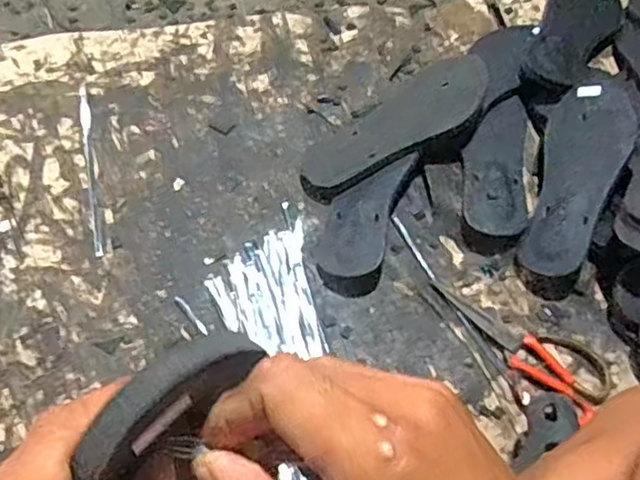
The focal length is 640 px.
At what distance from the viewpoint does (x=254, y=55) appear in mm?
814

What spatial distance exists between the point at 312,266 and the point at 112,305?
0.697 feet

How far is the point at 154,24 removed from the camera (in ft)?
2.75

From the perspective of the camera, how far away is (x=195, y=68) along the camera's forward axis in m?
0.80

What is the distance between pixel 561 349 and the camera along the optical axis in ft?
2.22

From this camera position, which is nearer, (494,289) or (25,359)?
(25,359)

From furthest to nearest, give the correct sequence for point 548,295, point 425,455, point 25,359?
point 548,295 → point 25,359 → point 425,455

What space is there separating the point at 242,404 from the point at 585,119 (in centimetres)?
63.1

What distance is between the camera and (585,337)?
0.68 m

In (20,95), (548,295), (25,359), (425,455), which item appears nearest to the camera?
(425,455)

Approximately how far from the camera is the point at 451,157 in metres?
0.74

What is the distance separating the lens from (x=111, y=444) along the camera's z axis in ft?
0.64

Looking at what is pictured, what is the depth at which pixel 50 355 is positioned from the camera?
0.64 metres

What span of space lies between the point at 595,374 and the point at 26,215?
630 millimetres

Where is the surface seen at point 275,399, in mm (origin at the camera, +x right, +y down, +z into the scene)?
(-14, 52, 209)

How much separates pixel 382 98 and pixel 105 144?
33.4 centimetres

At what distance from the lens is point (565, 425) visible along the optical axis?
1.849ft

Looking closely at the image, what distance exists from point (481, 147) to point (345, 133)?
0.16 metres

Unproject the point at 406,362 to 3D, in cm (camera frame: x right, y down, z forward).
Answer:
(9.0, 12.6, 66.5)

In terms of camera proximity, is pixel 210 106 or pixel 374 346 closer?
pixel 374 346

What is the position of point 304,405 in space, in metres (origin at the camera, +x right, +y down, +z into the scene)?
(-0.005, 0.053, 0.206)

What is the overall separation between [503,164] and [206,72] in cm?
37.5
